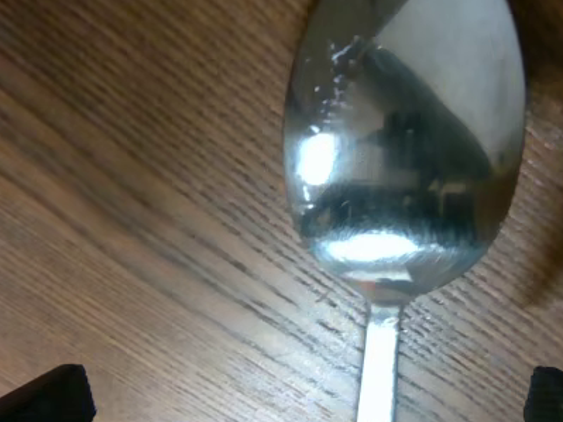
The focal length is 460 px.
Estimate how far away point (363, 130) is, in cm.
8.0
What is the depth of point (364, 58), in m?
0.078
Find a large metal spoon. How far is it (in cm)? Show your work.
Pixel: (407, 98)
Edge pixels: (294, 222), (500, 222)
Apparent span = 500 - 294 = 206 px
Physical span ≈ 3.8 cm
Distance = focal length · physical span / apparent span = 460 · 3.8 / 206 = 8.5 cm
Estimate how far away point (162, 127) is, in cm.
10.0
